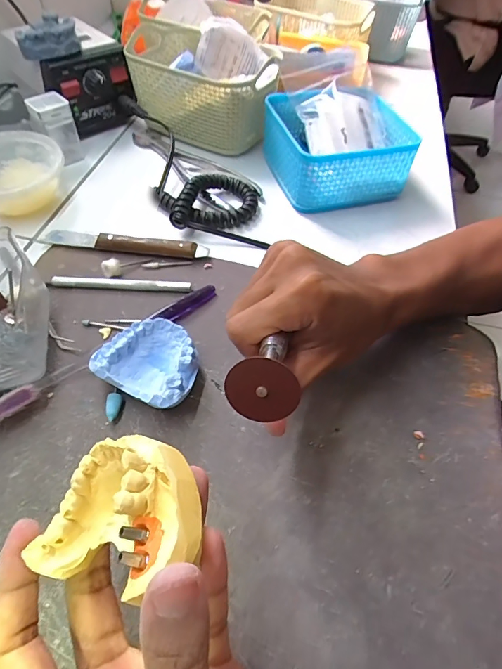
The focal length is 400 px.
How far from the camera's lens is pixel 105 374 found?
0.26 metres

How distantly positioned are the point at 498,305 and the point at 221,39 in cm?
42.1

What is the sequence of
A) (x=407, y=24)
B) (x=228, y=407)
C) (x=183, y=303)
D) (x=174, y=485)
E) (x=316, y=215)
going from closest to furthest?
(x=174, y=485), (x=228, y=407), (x=183, y=303), (x=316, y=215), (x=407, y=24)

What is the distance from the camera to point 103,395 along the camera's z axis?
27.9 centimetres

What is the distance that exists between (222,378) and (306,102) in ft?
1.03

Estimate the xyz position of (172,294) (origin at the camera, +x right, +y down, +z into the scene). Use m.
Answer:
(-0.066, -0.034, 0.337)

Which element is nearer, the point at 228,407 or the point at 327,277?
the point at 327,277

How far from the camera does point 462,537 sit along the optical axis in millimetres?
235

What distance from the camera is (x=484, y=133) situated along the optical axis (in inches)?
74.02

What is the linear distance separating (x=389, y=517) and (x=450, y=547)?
0.04 meters

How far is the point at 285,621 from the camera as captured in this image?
206mm

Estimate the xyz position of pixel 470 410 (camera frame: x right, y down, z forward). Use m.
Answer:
(0.157, 0.055, 0.285)

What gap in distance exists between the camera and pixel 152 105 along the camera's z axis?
45.4cm

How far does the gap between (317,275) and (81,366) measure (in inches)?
7.26

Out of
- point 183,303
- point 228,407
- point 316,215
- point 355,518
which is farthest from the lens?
point 316,215

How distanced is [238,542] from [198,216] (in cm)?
28.5

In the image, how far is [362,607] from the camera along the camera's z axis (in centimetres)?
21.2

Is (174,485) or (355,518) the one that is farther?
(355,518)

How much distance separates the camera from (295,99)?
0.42 meters

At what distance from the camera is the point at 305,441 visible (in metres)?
0.27

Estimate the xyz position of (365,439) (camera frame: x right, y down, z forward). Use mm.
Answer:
(77, 71, 268)

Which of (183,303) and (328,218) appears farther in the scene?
(328,218)

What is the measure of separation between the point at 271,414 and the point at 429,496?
0.447 ft
